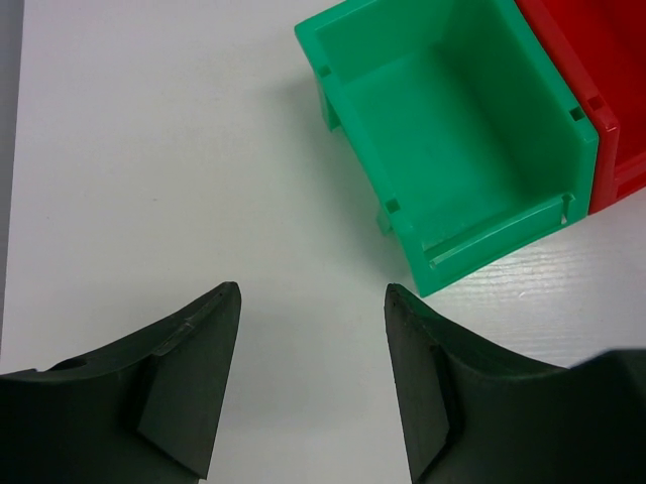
Query: remaining gripper advance to the green bin at [454, 141]? In meters, please.
Result: Around 0.164 m.
Query: With respect to the gripper, is the green bin at [454, 141] located on the left or on the right?
Result: Right.
